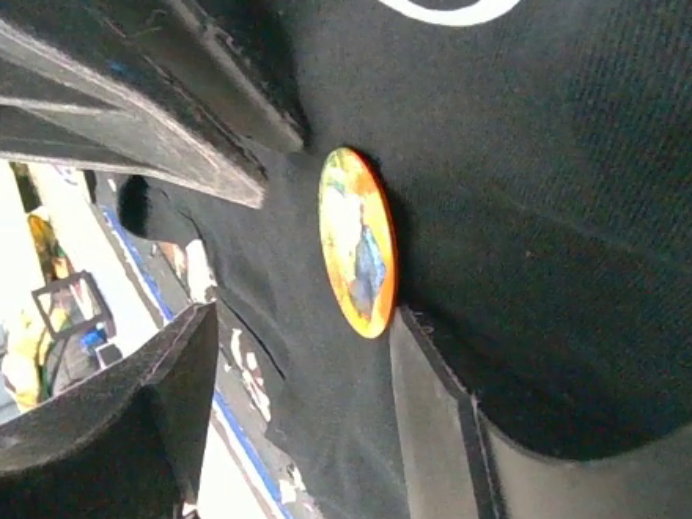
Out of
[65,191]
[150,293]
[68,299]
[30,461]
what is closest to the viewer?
[30,461]

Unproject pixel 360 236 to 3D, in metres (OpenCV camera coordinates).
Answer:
(0.003, -0.005, 0.150)

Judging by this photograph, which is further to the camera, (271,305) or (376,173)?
(271,305)

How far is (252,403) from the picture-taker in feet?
1.22

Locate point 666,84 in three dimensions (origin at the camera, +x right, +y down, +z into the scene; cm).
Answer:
(3.7, -2.0, 7.9)

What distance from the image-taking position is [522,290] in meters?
0.12

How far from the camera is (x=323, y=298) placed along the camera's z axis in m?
0.20

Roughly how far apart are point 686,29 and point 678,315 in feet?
0.12

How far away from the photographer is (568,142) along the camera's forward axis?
0.313ft

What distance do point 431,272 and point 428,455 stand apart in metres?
0.04

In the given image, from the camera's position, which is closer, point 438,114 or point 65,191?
point 438,114

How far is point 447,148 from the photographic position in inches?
4.69

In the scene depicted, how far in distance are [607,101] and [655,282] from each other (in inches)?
0.98

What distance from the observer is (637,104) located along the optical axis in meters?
0.08

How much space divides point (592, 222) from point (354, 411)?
0.12 metres

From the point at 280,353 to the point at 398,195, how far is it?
13.2 centimetres

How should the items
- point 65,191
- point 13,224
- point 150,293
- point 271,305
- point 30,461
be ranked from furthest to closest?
point 13,224 → point 65,191 → point 150,293 → point 271,305 → point 30,461

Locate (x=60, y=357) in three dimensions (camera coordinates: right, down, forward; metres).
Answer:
(-0.479, 0.164, 1.126)

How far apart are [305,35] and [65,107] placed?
0.05 metres

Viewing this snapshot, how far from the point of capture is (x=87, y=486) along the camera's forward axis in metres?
0.06

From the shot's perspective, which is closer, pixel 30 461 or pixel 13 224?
pixel 30 461

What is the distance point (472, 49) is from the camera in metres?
0.10

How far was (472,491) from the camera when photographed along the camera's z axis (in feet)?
0.26
